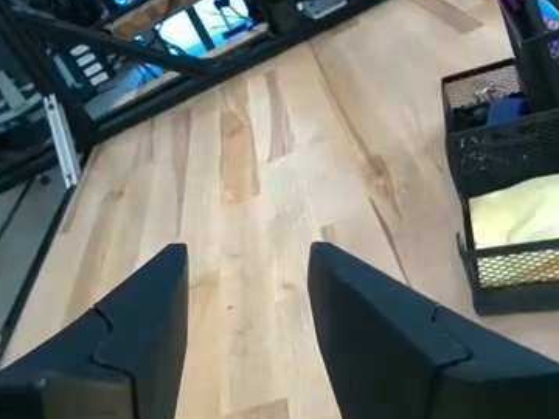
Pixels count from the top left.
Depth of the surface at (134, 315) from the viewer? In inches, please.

2.8 in

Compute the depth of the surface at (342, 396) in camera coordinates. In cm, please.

9.1 cm

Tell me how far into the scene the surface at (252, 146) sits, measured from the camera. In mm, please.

560 mm

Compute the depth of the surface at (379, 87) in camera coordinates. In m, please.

0.539 m

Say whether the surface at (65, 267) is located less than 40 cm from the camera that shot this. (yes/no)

No

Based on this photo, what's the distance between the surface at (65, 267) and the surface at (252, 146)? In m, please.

0.247 m

